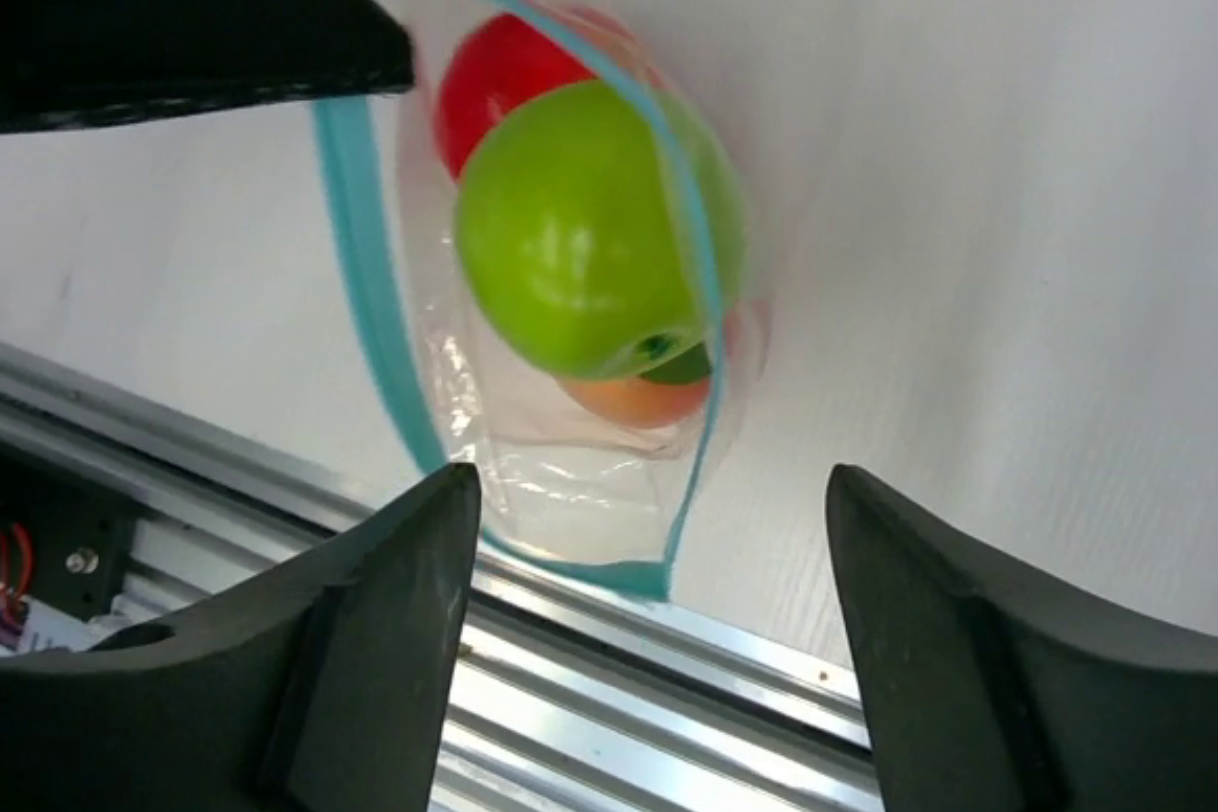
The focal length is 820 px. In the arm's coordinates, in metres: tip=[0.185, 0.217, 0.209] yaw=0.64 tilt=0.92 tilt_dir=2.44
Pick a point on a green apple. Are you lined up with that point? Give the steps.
Green apple: pixel (574, 247)
Going straight down, the gripper lands at: (792, 430)
Error right in the image ≈ -0.032 m
Error up in the image ≈ 0.052 m
Image right, in the arm's axes = (cos(yaw), sin(yaw)) = (cos(0.64), sin(0.64)) = (0.802, 0.597)
Image up, in the arm's axes = (-sin(yaw), cos(yaw)) = (-0.597, 0.802)
Move = error right * image right + error up * image up = -0.032 * (0.802, 0.597) + 0.052 * (-0.597, 0.802) = (-0.057, 0.023) m
New position = tip + move = (0.185, 0.217) + (-0.057, 0.023) = (0.128, 0.240) m
Distance to move = sqrt((-0.057)^2 + 0.023^2) = 0.061 m
Lined up (within 0.02 m)? 0.061 >= 0.02, so no
